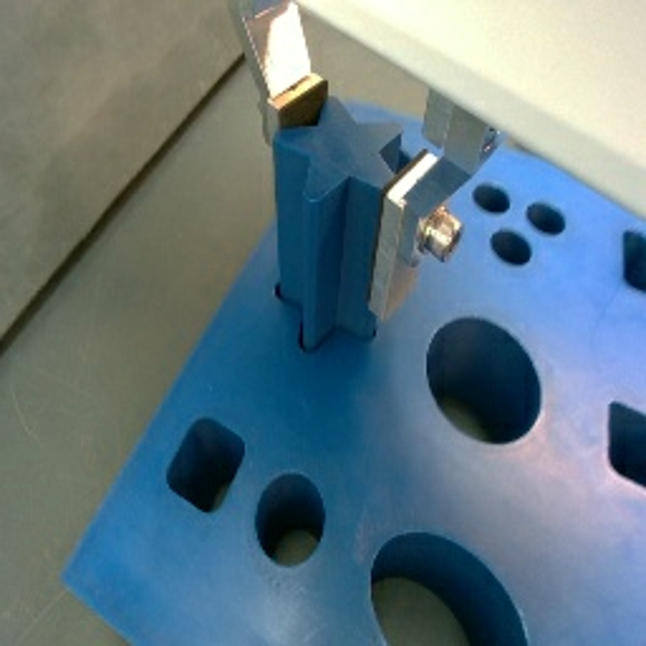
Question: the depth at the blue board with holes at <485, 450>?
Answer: 14.0 cm, roughly.

